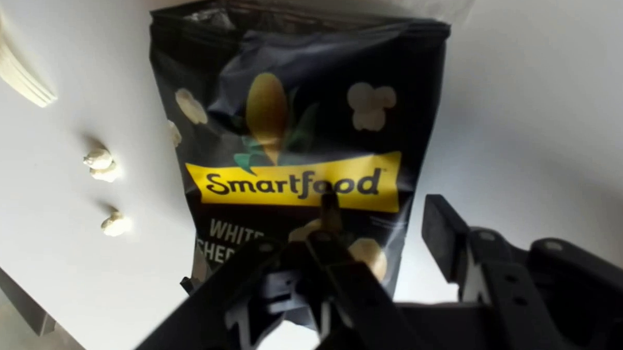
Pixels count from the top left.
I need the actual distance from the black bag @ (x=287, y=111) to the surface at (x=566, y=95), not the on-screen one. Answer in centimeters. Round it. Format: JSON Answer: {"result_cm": 10}
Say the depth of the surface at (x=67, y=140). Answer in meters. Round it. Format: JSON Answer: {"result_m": 0.28}
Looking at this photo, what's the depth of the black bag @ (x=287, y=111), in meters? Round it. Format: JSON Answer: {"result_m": 0.14}
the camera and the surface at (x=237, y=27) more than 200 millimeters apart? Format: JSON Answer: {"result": false}
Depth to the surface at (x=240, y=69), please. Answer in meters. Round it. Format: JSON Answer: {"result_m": 0.14}
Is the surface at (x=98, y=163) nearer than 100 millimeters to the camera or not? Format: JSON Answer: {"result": false}
